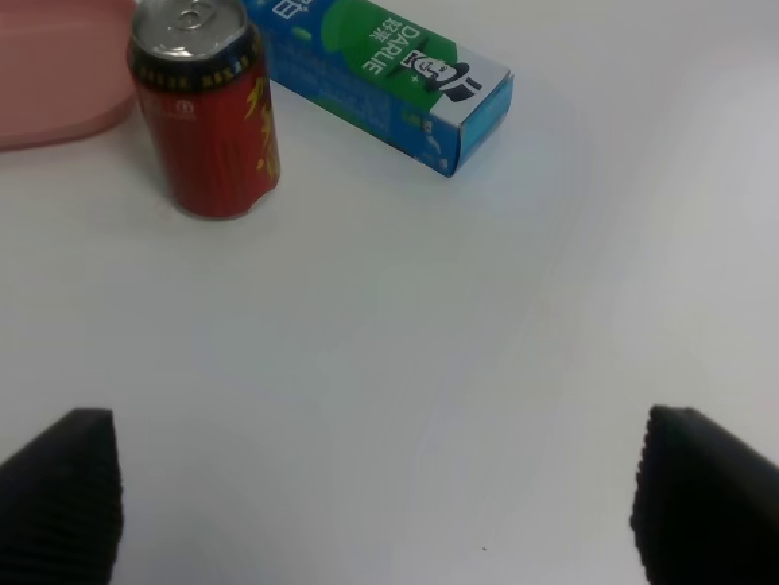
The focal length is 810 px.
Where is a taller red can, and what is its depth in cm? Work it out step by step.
Pixel: (208, 101)
Opposite edges: (145, 118), (269, 81)
Apparent span = √((269 - 145)² + (118 - 81)²) = 129 px
Physical span ≈ 6.5 cm
Distance = focal length · physical span / apparent span = 810 · 6.5 / 129 = 40.8 cm
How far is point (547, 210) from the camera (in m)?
0.468
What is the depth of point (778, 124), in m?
0.509
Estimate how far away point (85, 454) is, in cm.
10.2
